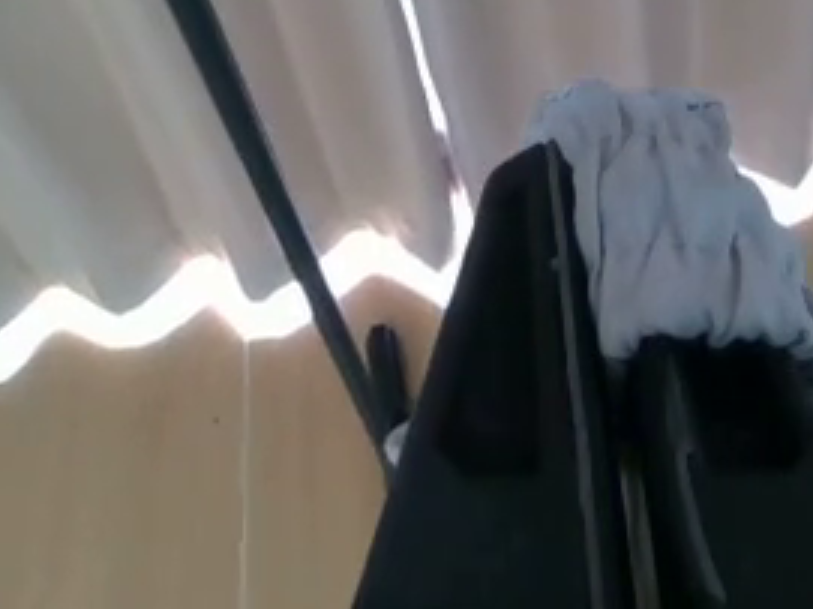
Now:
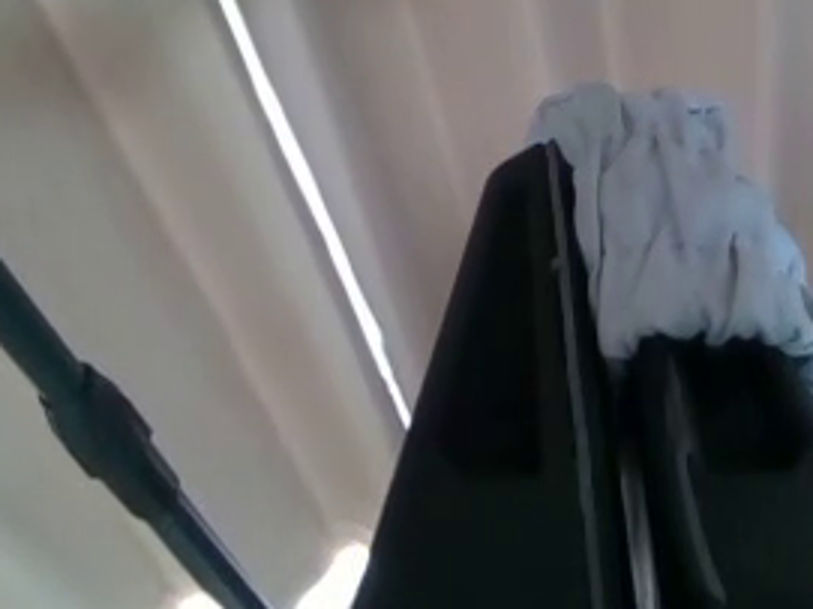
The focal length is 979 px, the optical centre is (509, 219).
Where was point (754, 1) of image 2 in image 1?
out of view
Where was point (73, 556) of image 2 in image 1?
[86, 174]
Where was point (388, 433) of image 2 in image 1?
[406, 86]
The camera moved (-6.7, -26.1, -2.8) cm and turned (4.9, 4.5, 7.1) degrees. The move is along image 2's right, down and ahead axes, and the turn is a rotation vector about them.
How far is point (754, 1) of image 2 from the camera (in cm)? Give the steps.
Match in image 1: out of view, so can't triangulate
Depth: about 82.5 cm
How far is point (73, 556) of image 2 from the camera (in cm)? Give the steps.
Match in image 1: (86, 174)
Lens distortion: small
With the camera's turn undone = (86, 174) rotated by (-4.9, -4.5, -7.1) degrees = (-7, 317)
Disparity in y = 317 - 556 = -239 px
Pixels from centre = 317 - 219 = 98 px
Depth = (focal length * move down - pixels from centre * move ahead) / disparity = (979 * (-26.1) - 98 * (-2.8)) / (-239) = (-25551.9 - (-274.4)) / (-239) = -25277.5 / (-239) = 105.8 cm
